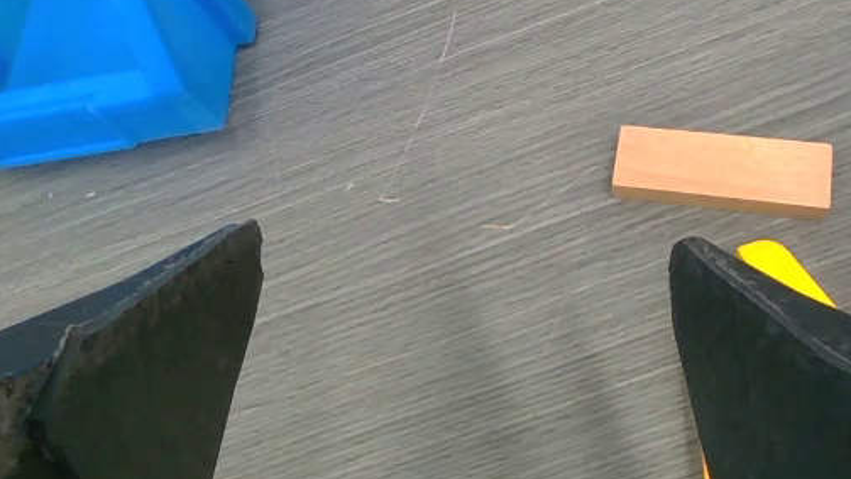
Do we move right or left to line up with the blue bin at <5, 21>?
=> Left
How much further along its pointing direction must the tool tip go to reach the level of the blue bin at <5, 21>? (Unit: mm)
=> Approx. 214 millimetres
